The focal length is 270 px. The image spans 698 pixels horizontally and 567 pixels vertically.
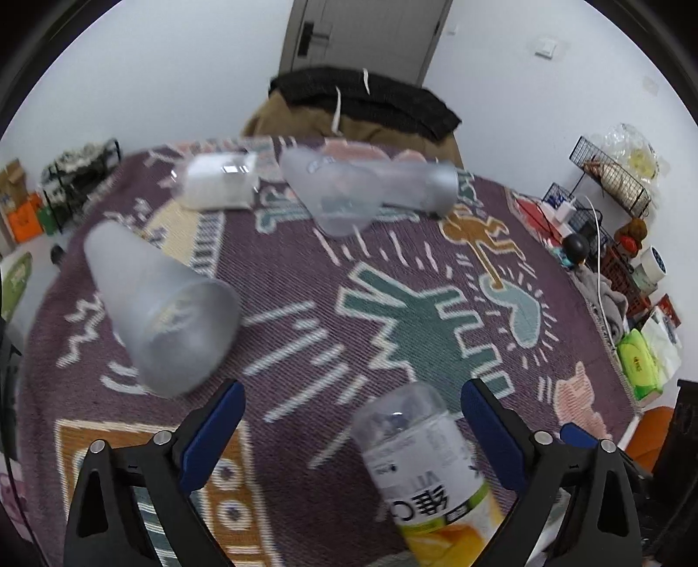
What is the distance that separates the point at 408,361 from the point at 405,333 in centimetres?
2.9

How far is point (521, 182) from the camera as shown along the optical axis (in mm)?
860

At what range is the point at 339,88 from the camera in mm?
507

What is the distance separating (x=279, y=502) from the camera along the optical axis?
5.38 inches

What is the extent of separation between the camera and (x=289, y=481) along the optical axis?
14.8 cm

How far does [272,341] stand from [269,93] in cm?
66.7

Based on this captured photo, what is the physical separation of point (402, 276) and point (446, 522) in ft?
0.779

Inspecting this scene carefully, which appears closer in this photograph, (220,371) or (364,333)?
(220,371)

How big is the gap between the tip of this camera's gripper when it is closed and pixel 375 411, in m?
0.035

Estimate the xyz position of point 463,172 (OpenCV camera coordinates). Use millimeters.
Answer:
(243, -282, 494)

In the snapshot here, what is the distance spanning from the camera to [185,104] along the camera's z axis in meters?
1.002

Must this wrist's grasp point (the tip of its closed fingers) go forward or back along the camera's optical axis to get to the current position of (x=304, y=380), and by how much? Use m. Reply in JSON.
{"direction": "forward", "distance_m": 0.065}

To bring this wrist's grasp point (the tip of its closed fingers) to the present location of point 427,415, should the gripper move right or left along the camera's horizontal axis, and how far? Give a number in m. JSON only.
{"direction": "right", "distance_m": 0.043}

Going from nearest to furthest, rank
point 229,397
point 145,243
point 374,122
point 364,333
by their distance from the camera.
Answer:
point 229,397 < point 145,243 < point 364,333 < point 374,122

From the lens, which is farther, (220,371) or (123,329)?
(220,371)

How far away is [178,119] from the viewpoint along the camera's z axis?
105.8cm

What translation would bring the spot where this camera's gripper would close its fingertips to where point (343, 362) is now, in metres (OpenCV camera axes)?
(-0.006, 0.013, 0.082)

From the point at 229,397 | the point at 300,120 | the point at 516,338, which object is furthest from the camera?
the point at 300,120

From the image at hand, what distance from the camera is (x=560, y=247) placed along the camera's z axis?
42.4 centimetres

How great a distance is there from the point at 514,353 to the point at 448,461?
19.3 cm

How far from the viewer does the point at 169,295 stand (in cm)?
11.7

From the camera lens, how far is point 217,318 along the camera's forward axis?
169 mm

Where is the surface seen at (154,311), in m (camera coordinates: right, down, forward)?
(-0.100, 0.004, 0.110)

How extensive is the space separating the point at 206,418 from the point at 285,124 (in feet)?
2.094

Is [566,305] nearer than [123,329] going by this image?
No

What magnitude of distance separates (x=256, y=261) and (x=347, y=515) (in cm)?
23.6

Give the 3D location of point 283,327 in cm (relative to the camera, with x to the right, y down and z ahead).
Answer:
(-5.6, 2.1, 21.9)
